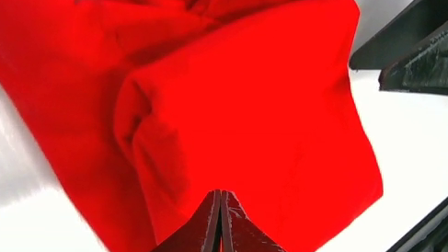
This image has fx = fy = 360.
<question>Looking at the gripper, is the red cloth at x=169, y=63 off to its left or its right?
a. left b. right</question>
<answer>a</answer>
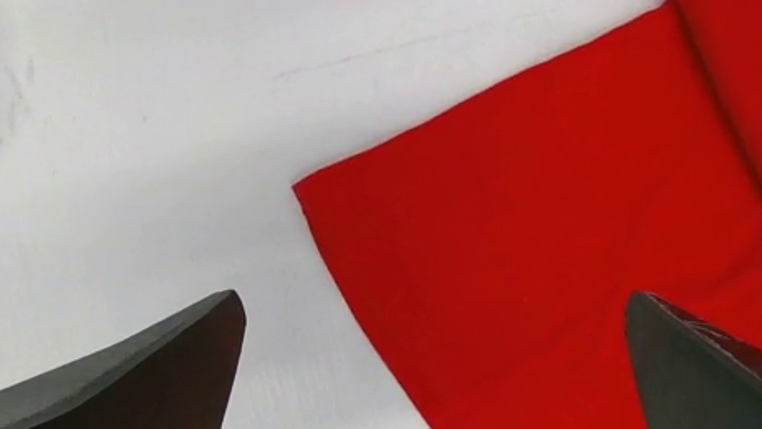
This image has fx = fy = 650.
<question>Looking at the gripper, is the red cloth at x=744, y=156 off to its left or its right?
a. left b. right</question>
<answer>b</answer>
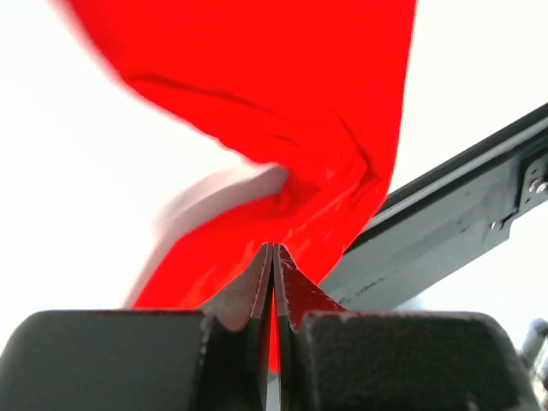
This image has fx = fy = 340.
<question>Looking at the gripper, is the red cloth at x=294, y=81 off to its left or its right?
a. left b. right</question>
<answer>b</answer>
